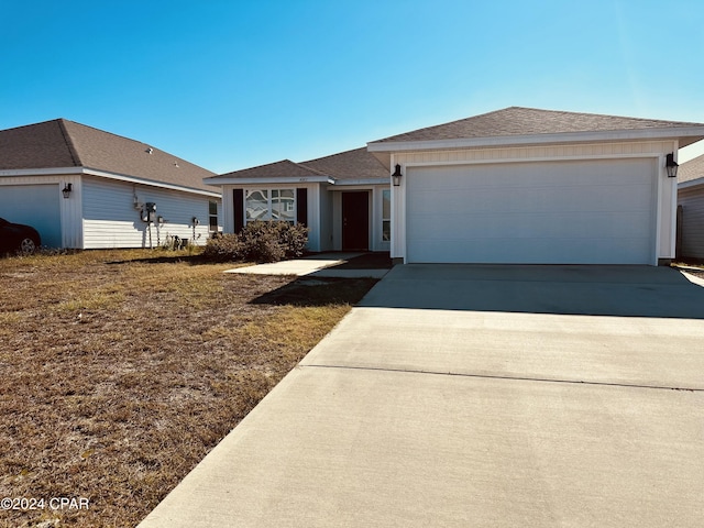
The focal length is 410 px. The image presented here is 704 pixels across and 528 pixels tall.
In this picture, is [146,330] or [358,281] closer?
[146,330]

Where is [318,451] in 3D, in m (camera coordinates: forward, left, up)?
(2.28, 0.19, -1.05)

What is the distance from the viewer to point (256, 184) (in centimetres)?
1427

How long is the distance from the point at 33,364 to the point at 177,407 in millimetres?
1682

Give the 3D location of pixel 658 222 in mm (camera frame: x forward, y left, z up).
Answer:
(8398, -6307, 849)

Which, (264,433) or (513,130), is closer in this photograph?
(264,433)

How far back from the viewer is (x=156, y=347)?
3975 millimetres

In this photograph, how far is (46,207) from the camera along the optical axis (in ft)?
44.9

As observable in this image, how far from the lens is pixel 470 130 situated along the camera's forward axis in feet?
30.1

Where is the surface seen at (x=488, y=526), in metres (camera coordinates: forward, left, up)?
(1.70, -0.57, -1.09)

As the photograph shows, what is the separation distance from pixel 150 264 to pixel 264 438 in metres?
9.80

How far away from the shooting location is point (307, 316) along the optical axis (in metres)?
5.09

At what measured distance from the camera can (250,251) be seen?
11.7m

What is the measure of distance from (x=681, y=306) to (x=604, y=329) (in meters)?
1.87

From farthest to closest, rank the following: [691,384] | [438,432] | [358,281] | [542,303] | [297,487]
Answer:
[358,281] > [542,303] > [691,384] > [438,432] > [297,487]

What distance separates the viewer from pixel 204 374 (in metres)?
3.32

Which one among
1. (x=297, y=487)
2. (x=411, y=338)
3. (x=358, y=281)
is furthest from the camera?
(x=358, y=281)

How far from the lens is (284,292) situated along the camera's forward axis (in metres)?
6.59

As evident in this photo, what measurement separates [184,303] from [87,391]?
289 centimetres

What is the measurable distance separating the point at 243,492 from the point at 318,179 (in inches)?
486

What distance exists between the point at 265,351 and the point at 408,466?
2.08m

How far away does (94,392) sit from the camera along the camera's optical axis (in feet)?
9.75

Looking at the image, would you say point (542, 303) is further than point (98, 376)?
Yes
